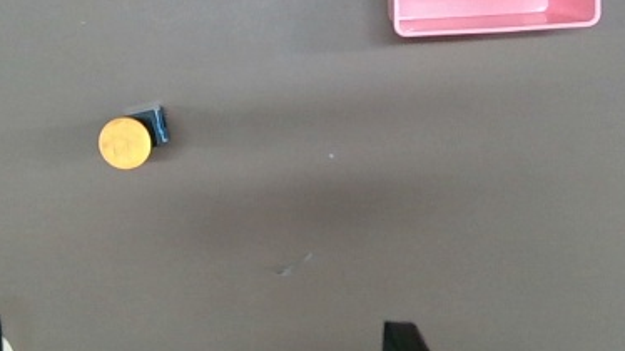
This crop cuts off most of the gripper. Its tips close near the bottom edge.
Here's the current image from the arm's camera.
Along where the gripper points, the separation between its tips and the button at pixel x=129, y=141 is 12.4 inches.
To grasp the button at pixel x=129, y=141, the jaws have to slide left.
